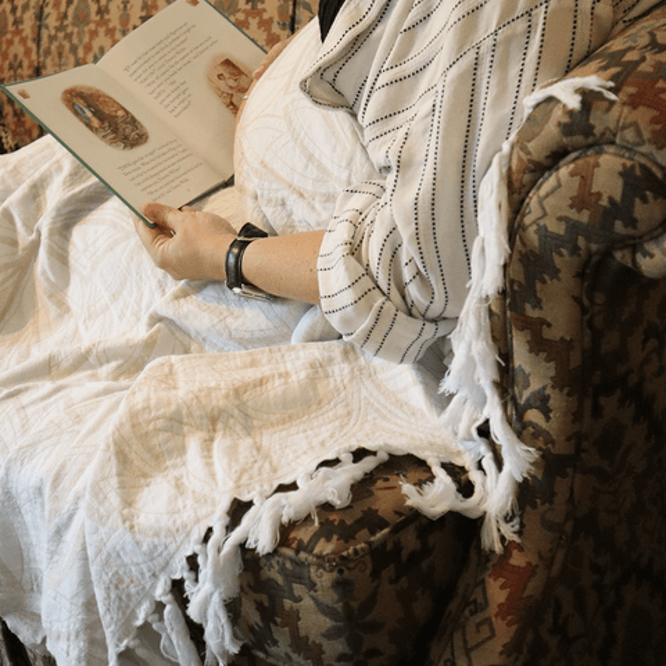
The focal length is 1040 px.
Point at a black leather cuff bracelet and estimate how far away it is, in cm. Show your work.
Location: (237, 262)
Endpoints: (242, 294), (247, 222)
Span in the image = √((247 − 242)² + (294 − 222)²) = 72 px
Actual span ≈ 7.0 cm
Depth = focal length × actual span / span in the image = 1040 × 7.0 / 72 = 101.1 cm
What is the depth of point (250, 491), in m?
0.844
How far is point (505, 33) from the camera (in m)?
0.790
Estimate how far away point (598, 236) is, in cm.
72.8
